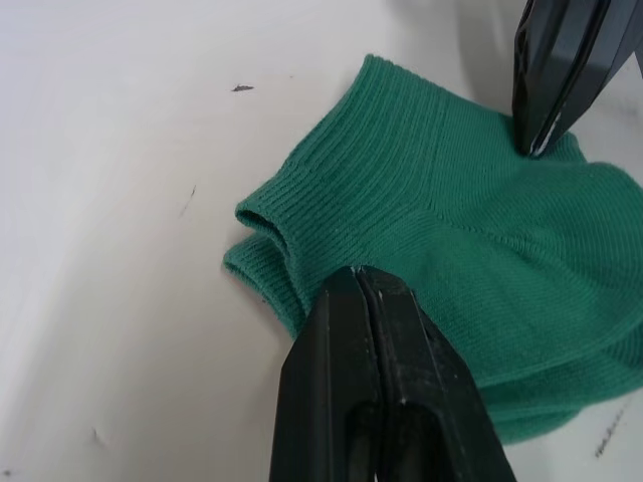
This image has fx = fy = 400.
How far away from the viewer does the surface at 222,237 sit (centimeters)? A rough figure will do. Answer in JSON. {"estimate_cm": 11}
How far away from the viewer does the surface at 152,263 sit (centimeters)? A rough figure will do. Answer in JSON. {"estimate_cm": 11}
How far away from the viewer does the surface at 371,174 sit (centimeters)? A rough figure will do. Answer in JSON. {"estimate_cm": 11}
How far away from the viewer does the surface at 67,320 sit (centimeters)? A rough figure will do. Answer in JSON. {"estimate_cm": 10}
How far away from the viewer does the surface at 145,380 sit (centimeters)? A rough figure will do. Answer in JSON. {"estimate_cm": 9}
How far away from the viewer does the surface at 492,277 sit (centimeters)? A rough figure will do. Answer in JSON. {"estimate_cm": 10}
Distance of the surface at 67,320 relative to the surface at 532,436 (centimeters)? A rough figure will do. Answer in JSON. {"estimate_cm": 12}
